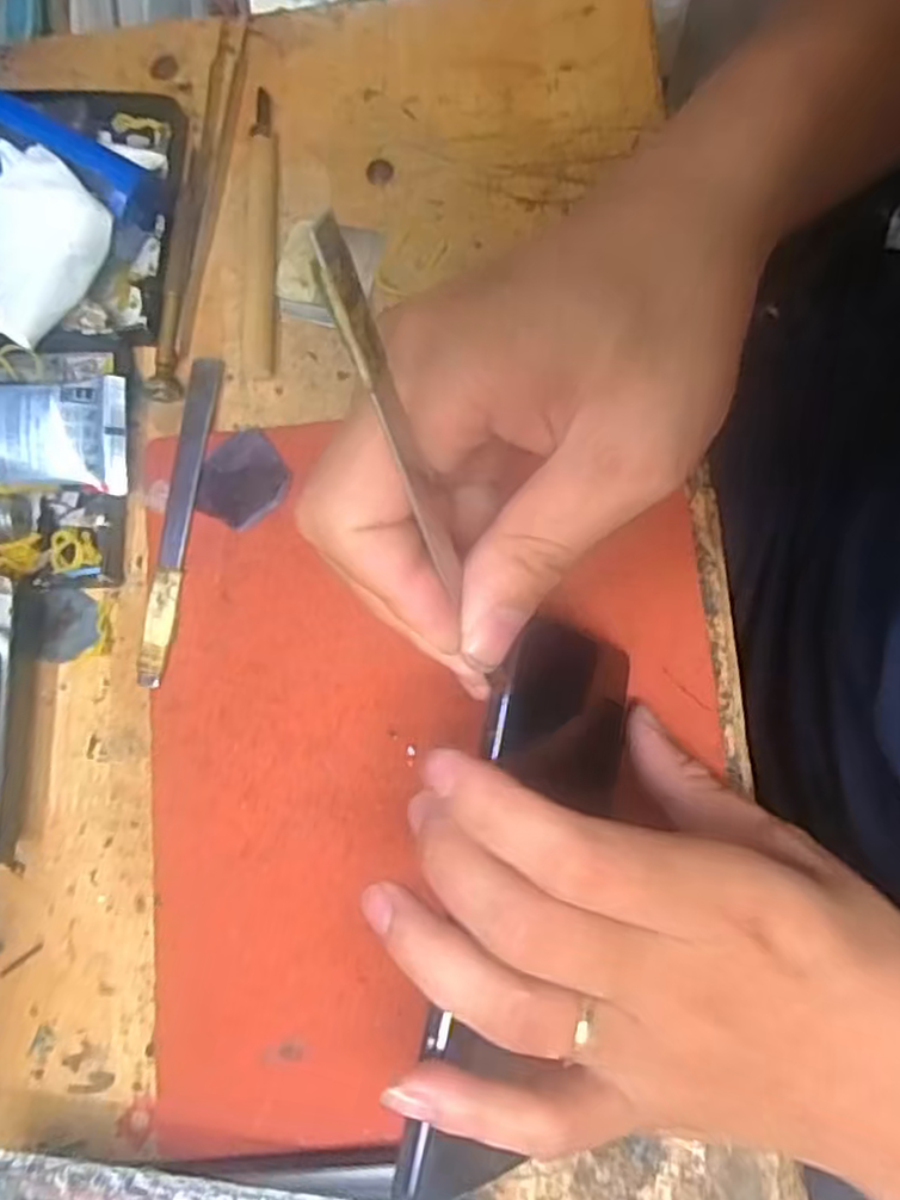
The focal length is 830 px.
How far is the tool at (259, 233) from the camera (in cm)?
33.6
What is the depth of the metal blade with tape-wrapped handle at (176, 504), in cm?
31.5
